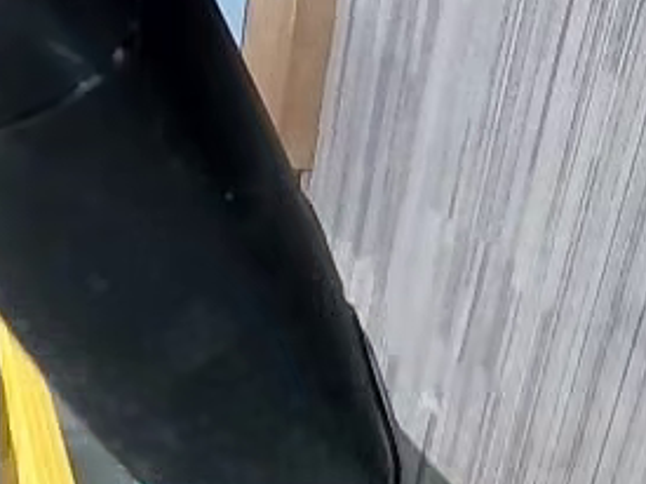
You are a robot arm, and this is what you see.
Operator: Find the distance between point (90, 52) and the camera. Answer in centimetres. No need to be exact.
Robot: It's roughly 6 centimetres from the lens.
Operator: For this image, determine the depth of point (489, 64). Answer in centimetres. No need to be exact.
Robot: Roughly 98 centimetres from the viewpoint.
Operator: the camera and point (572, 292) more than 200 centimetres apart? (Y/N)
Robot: N
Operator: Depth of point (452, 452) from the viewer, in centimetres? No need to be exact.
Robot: Estimated at 110 centimetres.
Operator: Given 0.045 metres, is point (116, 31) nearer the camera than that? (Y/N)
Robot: N
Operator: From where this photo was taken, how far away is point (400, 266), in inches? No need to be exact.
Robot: Close to 47 inches.
